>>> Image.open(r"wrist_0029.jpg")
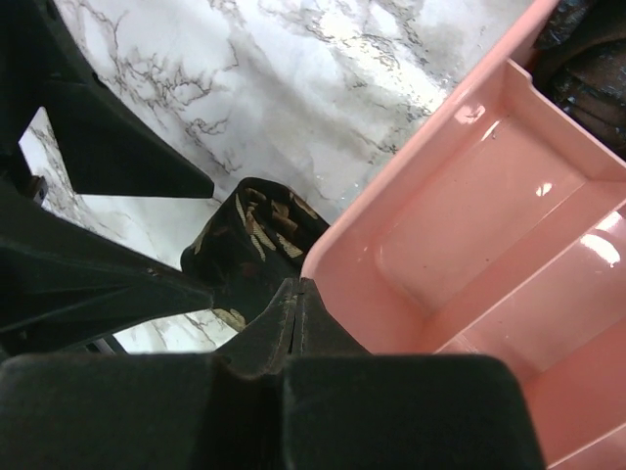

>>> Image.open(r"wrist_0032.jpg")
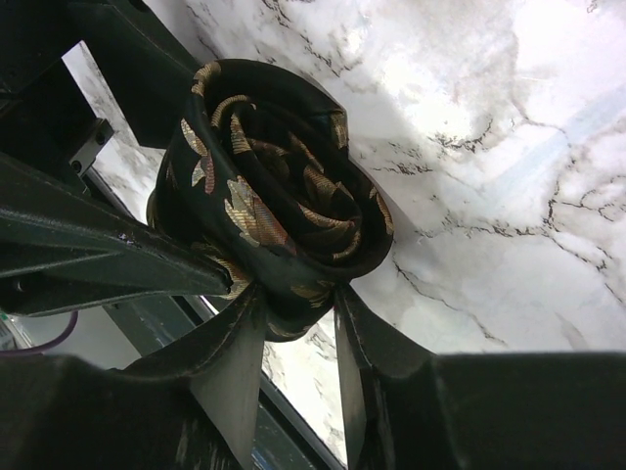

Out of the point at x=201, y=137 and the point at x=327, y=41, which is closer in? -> The point at x=201, y=137
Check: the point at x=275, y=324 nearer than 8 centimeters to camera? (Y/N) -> N
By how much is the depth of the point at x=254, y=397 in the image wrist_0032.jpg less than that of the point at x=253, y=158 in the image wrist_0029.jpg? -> 14.0 centimeters
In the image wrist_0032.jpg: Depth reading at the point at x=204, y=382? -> 6.3 centimeters
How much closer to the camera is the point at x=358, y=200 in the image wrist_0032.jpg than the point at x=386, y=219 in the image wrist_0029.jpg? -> 6.3 centimeters
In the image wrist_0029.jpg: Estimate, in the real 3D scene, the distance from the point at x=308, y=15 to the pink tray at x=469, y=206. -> 14.3 centimeters
